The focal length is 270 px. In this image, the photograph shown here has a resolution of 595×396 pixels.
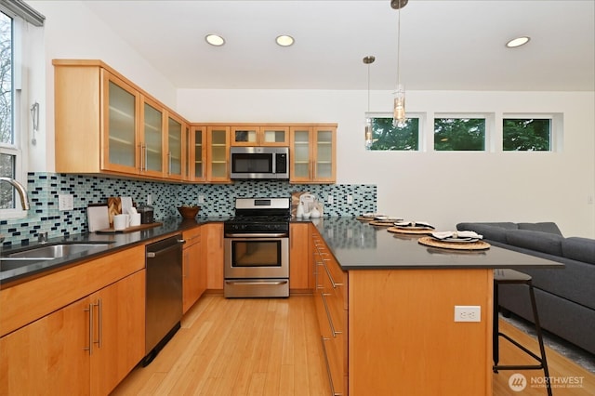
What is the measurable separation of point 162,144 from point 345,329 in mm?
2445

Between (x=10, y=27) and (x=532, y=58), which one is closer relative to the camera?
(x=10, y=27)

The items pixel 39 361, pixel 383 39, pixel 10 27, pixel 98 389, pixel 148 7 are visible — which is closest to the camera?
pixel 39 361

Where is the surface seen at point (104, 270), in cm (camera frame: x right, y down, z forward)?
(-105, 40, 148)

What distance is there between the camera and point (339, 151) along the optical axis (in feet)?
12.5

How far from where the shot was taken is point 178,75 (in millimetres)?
3361

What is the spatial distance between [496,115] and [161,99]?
4.53 meters

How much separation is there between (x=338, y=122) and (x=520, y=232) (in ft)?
7.89

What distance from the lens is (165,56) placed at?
2.89m

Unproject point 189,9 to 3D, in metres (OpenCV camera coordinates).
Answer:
(-0.86, -1.50, 2.16)

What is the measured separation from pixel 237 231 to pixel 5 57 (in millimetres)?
2242

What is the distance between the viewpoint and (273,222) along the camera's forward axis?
3209 millimetres

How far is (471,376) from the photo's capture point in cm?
118

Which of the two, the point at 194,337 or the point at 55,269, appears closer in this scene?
the point at 55,269

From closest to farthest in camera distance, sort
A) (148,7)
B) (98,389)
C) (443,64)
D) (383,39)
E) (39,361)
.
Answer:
(39,361) < (98,389) < (148,7) < (383,39) < (443,64)

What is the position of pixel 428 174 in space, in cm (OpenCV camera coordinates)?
(185, -34, 386)

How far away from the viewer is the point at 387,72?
3250 mm

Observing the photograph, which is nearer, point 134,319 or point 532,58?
point 134,319

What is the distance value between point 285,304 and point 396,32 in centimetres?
292

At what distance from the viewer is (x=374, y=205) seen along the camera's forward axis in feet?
12.6

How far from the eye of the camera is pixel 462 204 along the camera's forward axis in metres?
3.87

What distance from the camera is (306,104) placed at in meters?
3.78

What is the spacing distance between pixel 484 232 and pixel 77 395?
138 inches
